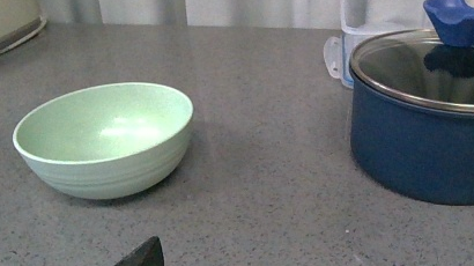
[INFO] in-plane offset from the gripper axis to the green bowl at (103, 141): Left 19.5 centimeters, down 13.8 centimeters.
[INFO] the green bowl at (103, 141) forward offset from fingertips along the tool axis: 29.2 centimeters.
